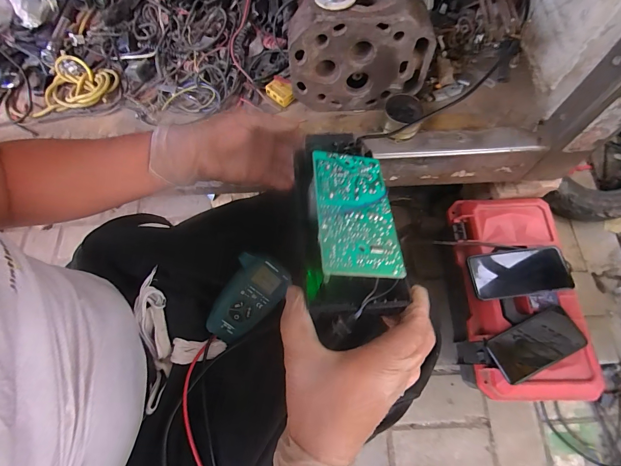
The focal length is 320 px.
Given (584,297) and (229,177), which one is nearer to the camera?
(229,177)

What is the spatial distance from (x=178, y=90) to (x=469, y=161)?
526mm

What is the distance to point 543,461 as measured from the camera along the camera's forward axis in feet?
2.008

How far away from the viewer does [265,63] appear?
575 millimetres

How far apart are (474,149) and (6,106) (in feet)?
2.775

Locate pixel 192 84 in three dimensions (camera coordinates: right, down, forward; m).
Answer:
(-0.211, -0.266, 0.574)

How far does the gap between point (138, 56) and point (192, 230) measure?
0.420 m

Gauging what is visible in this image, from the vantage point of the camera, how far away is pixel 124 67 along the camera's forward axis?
608mm

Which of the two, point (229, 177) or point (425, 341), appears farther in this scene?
point (229, 177)

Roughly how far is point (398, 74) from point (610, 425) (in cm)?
78.5

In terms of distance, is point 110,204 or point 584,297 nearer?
point 110,204

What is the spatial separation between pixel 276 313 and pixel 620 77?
0.510 m

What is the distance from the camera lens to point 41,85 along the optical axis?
0.607 meters

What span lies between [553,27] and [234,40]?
1.684 feet

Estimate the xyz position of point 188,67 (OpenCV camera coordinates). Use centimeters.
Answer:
(-22.5, -30.7, 59.2)

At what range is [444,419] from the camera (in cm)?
64.8

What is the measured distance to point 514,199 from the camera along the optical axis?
626mm

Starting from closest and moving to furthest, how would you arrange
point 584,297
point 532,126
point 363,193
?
point 363,193 < point 532,126 < point 584,297

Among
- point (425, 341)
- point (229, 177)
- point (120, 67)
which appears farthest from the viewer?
point (120, 67)

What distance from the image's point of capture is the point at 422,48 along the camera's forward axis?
464mm

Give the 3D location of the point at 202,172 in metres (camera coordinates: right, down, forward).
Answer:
(-0.118, -0.067, 0.350)

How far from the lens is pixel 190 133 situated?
0.340 meters

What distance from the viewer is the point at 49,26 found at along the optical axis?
24.03 inches
